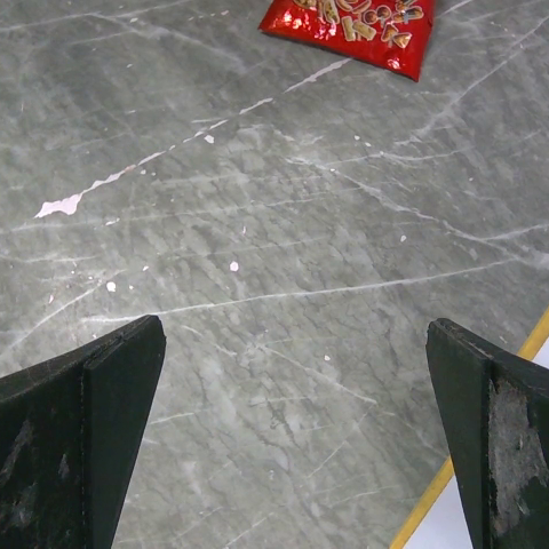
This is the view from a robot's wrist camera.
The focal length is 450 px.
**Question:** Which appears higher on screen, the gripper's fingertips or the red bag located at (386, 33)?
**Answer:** In the image, the red bag located at (386, 33) appears higher than the gripper's fingertips.

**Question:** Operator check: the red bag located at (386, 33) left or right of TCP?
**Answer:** right

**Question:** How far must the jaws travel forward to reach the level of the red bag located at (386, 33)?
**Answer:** Around 30.5 cm to go.

